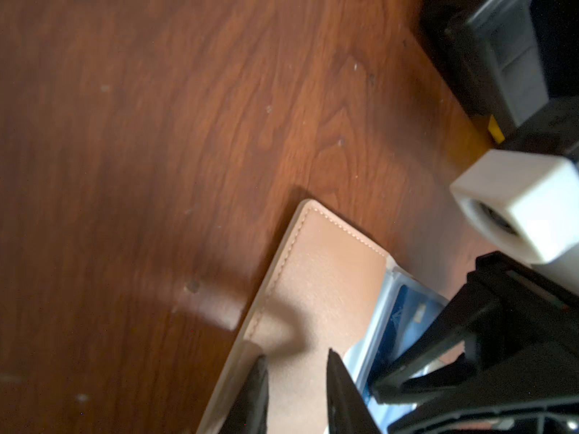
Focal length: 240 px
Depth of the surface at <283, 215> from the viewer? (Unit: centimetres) Somewhere near 9.7 cm.
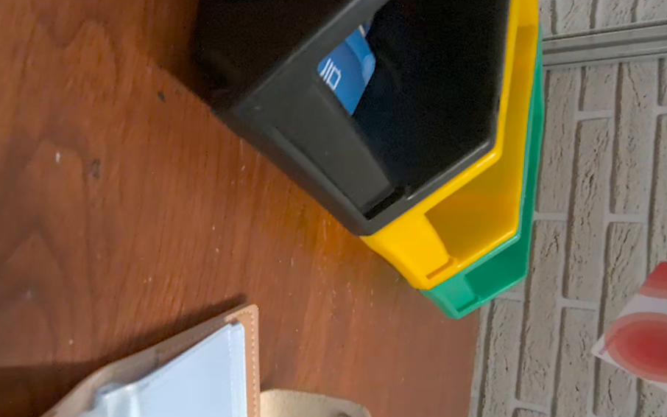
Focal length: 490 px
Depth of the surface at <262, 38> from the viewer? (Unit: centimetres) Somewhere near 14.4 cm.
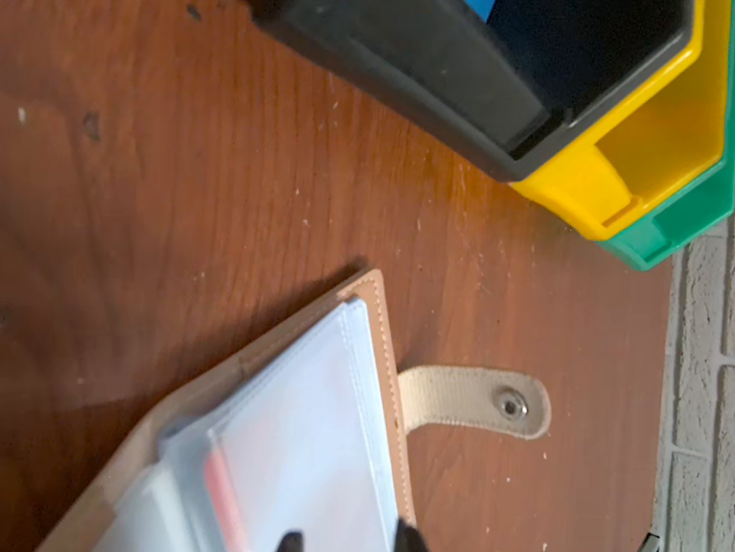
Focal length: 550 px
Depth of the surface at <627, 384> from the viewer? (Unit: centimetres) Somewhere near 53.2 cm.
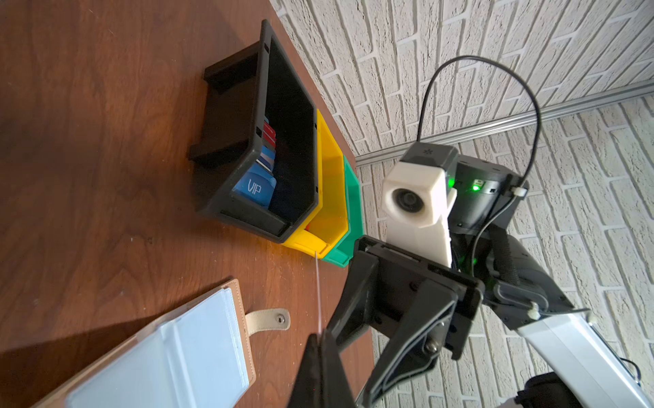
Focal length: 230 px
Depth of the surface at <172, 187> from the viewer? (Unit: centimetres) Somewhere near 19.6 cm.
